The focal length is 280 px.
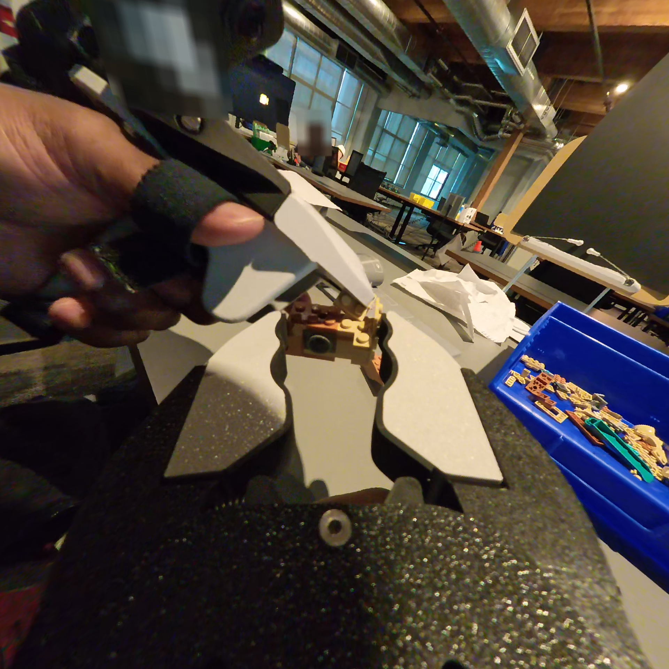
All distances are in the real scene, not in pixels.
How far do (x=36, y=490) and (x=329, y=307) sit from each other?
26.2 cm

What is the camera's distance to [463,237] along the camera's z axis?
4.87m

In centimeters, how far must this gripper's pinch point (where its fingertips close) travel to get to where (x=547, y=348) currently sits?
46.6

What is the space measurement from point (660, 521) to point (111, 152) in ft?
1.23

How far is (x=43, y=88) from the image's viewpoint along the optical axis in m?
0.12

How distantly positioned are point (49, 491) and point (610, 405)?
25.79 inches

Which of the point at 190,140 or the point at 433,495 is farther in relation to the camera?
the point at 190,140

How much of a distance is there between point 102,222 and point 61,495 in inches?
8.92

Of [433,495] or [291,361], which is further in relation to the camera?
[291,361]

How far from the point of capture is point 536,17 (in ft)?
11.63

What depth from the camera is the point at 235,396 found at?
0.08m

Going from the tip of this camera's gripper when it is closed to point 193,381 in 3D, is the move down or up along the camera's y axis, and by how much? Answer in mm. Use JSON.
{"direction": "down", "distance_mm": 24}

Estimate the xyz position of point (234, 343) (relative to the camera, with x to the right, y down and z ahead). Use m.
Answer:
(-0.036, 0.003, 0.102)

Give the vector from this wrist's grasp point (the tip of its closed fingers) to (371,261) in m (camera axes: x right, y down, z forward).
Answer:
(0.064, -0.115, 0.337)

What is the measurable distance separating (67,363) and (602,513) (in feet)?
4.72

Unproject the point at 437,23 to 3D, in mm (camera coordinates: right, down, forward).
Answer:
(1566, -4724, 4268)

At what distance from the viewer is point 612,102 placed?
4.21 m

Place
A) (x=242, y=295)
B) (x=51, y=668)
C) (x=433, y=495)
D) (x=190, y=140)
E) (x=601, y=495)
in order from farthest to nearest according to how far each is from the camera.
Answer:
1. (x=601, y=495)
2. (x=242, y=295)
3. (x=190, y=140)
4. (x=433, y=495)
5. (x=51, y=668)

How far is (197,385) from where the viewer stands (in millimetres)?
84

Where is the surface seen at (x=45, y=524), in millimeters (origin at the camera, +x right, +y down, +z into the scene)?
(-195, 128, 189)

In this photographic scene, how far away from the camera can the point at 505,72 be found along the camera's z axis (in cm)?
385.6

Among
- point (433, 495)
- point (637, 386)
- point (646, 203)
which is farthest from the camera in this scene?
point (646, 203)

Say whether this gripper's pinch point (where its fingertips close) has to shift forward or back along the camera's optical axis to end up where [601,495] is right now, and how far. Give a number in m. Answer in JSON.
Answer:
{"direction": "forward", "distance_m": 0.072}

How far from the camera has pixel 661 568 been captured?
212 millimetres

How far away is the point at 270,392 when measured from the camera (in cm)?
8.2

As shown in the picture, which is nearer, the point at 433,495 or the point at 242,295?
the point at 433,495

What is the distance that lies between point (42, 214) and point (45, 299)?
4.1 cm
